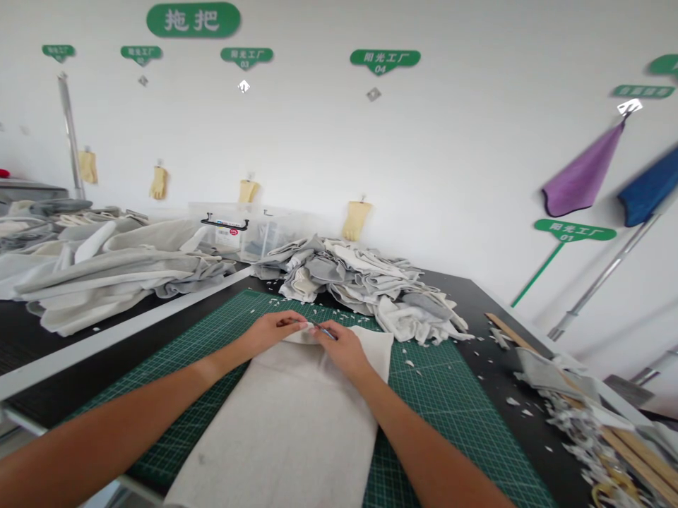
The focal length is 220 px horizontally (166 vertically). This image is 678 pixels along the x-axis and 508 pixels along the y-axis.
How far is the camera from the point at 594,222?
119.1 cm

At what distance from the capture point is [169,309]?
1.643 ft

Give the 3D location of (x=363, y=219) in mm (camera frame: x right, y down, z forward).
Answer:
(145, -281, 1329)

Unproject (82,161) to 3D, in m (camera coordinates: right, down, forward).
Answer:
(-2.316, -1.114, 1.728)

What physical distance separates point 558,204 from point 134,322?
5.695ft

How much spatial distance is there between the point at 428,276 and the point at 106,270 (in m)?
1.31

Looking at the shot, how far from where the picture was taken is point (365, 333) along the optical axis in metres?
0.55

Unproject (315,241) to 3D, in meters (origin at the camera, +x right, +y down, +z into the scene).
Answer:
(-0.086, -0.060, 0.771)

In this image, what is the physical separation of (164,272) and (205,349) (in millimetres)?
275

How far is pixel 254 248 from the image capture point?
0.98m

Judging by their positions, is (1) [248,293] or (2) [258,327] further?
(1) [248,293]

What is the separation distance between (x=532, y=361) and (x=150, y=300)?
3.145 ft

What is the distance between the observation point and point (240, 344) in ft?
1.17

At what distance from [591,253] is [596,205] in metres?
0.34

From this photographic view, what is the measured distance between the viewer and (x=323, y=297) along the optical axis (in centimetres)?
71.1

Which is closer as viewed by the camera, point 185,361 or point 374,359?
point 185,361

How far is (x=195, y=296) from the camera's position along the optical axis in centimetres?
57.6

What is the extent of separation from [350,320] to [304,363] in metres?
0.22

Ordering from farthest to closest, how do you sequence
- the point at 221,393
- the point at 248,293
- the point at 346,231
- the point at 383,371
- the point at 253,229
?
the point at 346,231 → the point at 253,229 → the point at 248,293 → the point at 383,371 → the point at 221,393

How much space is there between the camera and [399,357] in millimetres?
500

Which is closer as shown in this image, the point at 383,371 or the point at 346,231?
the point at 383,371

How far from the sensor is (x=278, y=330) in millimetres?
401

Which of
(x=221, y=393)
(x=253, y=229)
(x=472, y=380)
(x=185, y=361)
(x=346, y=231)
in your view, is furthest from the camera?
(x=346, y=231)
